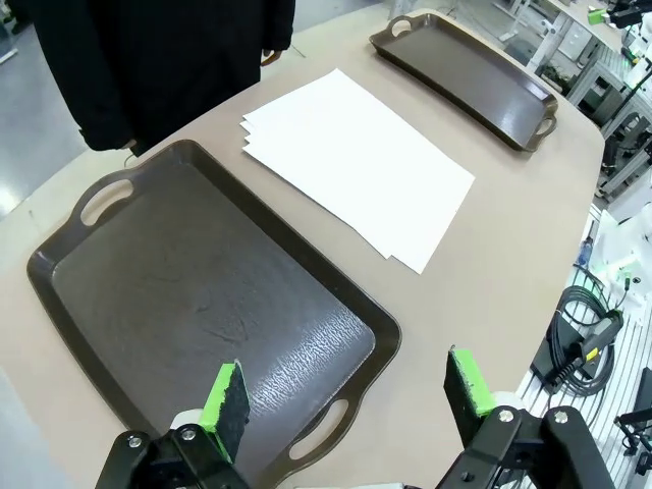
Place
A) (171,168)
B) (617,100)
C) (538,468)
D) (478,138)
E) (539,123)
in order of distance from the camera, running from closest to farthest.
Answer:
(538,468)
(171,168)
(478,138)
(539,123)
(617,100)

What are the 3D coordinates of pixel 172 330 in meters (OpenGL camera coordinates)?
(-0.166, -0.087, -0.372)

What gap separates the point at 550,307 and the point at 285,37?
0.731 m

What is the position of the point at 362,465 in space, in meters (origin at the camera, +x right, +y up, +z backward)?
(0.039, -0.231, -0.350)

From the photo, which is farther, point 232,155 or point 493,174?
point 493,174

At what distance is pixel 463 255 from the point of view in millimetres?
487

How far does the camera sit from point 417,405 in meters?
0.389

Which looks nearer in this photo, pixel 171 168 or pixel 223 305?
pixel 223 305

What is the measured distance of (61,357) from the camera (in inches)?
13.15

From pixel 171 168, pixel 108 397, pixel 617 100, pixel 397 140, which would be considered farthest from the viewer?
pixel 617 100

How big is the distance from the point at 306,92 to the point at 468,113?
302mm

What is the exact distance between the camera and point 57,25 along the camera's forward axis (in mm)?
338

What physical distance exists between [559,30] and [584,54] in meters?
1.797

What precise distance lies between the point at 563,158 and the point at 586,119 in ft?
0.809

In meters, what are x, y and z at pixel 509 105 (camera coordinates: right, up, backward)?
(0.387, 0.304, -0.668)

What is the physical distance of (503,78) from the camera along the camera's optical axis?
713 millimetres

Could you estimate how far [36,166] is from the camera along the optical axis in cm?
137.9

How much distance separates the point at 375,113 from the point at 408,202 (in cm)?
17.5

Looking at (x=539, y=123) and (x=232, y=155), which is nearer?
(x=232, y=155)

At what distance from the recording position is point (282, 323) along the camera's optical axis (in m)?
0.399

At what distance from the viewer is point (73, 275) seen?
37.4 cm

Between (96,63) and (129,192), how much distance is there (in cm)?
23.3

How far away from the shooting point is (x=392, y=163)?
21.03 inches
